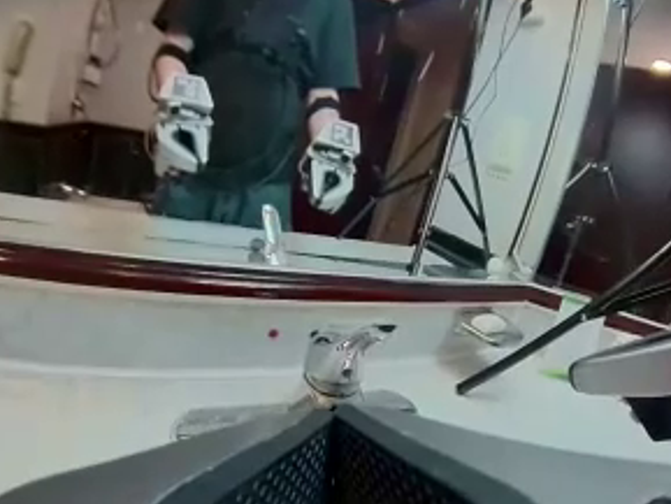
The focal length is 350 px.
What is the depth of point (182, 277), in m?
0.322
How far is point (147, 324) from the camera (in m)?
0.319
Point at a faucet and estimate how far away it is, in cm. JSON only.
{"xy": [335, 365], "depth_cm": 29.0}
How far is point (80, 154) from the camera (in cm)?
176.5
